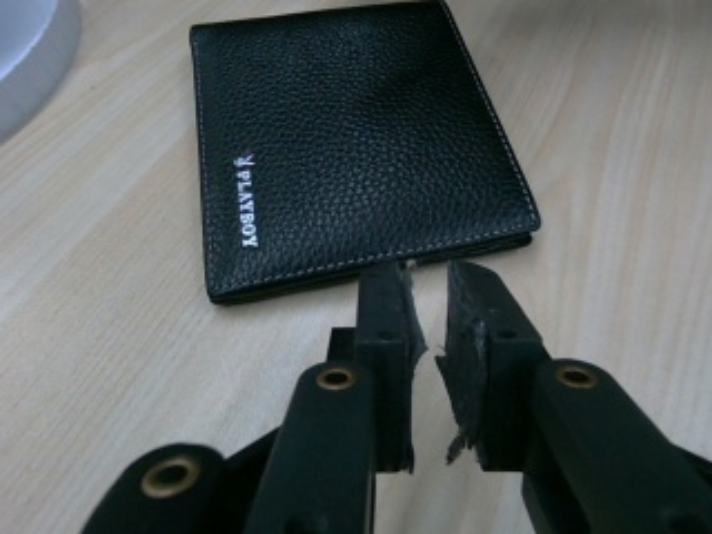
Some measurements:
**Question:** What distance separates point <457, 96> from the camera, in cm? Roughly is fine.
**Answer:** About 16 centimetres

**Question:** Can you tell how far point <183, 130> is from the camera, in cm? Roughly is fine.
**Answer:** About 18 centimetres

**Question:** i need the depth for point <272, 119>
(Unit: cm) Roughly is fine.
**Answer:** About 16 centimetres

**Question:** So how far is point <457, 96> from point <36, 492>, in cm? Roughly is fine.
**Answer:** About 16 centimetres

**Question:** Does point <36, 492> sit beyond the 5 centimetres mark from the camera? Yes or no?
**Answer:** Yes

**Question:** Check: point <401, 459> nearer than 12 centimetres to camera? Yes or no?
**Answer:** Yes

